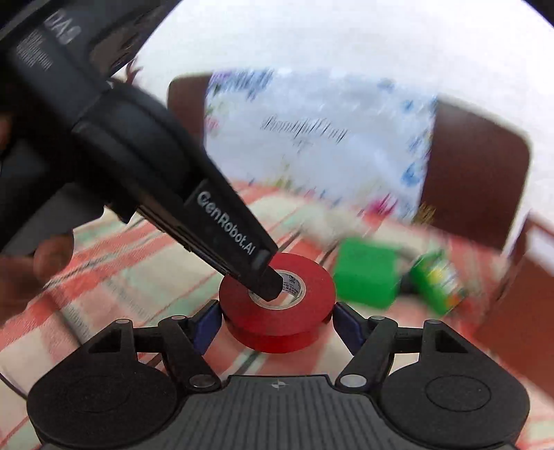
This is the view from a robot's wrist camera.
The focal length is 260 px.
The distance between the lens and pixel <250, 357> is 16.7 centimeters.
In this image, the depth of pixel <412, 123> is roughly 34.8 centimeters.
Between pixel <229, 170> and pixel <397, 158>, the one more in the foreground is pixel <397, 158>.
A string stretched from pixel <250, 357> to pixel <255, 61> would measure 52.4 centimeters.
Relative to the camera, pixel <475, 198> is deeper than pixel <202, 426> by 30.2 centimeters.
